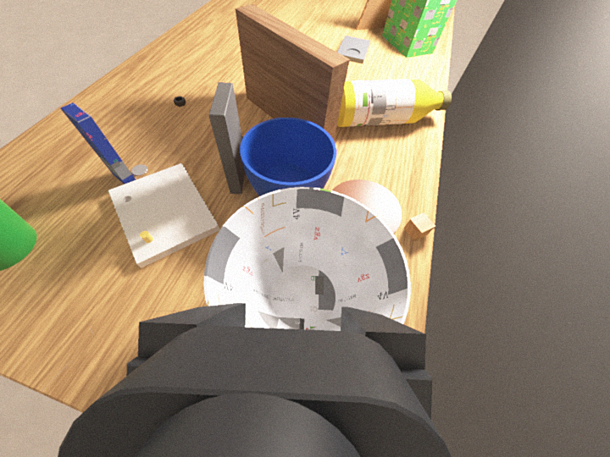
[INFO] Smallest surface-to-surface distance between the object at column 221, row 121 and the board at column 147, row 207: 3.5 cm
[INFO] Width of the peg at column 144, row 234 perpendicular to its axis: 0.9 cm
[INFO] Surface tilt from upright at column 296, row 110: 0 degrees
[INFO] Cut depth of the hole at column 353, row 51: 0.3 cm
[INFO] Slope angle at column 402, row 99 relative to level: 48 degrees
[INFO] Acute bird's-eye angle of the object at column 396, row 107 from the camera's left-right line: 9 degrees
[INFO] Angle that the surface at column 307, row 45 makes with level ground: 1 degree
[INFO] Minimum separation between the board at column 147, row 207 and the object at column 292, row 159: 6.0 cm
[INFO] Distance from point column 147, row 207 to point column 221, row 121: 14.8 cm
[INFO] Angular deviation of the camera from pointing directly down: 32 degrees
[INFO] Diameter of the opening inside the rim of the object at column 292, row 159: 10.4 cm
